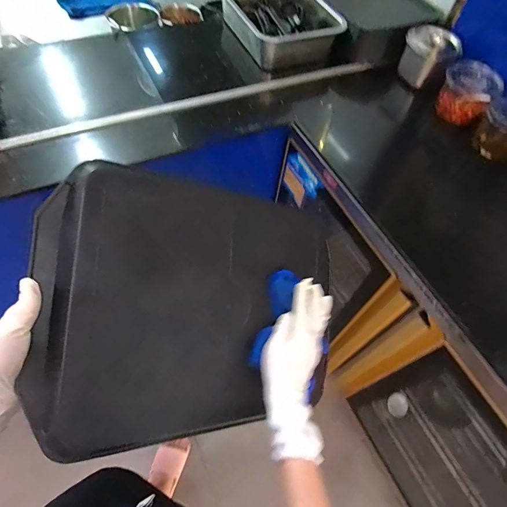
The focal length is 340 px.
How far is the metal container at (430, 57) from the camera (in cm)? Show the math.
Edges: (423, 24), (423, 88)
True size ≈ 16.8 cm
Apparent size = 88 - 24 = 64 px
Distance from the camera = focal length · true size / apparent size = 340 · 16.8 / 64 = 89.2 cm
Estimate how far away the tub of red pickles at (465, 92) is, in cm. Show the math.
Edges: (489, 67), (441, 119)
True size ≈ 17.5 cm
Apparent size = √((489 - 441)² + (119 - 67)²) = 71 px
Distance from the camera = focal length · true size / apparent size = 340 · 17.5 / 71 = 83.8 cm
